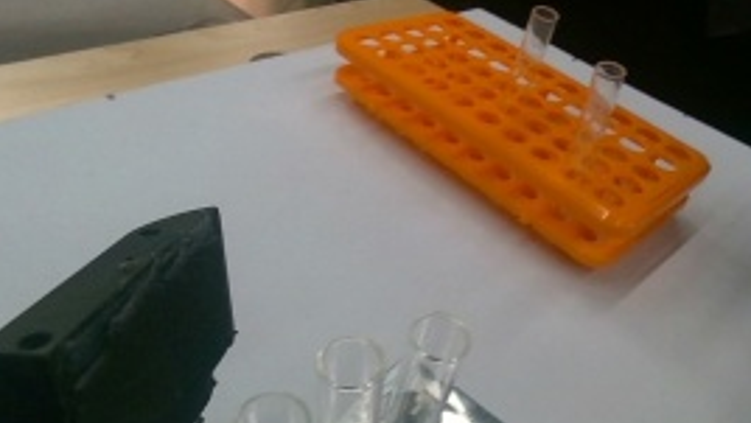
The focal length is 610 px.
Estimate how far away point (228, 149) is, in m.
0.372
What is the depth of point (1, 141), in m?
0.334
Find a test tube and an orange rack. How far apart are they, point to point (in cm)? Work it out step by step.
Test tube: pixel (441, 334), depth ≈ 15.2 cm
Orange rack: pixel (427, 77), depth ≈ 39.5 cm
Offset across the image ≈ 12.3 cm
Depth offset = 39.5 − 15.2 = 24.3 cm
Distance = √(offset across the image² + depth offset²) = √(12.3² + 24.3²) = 27.2 cm
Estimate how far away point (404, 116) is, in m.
0.404
